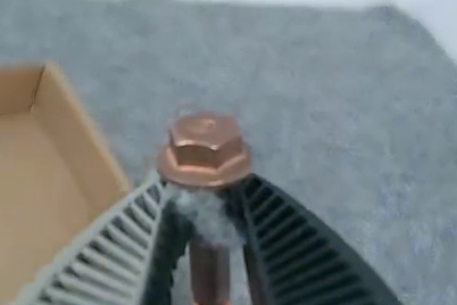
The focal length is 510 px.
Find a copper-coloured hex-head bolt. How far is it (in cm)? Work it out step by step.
Pixel: (205, 155)
Edge pixels: (204, 113), (204, 187)
Size in the image = 187 - 113 = 74 px
True size: about 1.7 cm
Distance = focal length * true size / size in the image = 510 * 1.7 / 74 = 11.7 cm
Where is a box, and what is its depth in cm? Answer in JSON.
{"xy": [3, 169], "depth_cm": 28.1}
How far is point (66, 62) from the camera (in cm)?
36.0
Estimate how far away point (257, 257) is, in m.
0.097
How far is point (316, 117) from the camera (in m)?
0.426
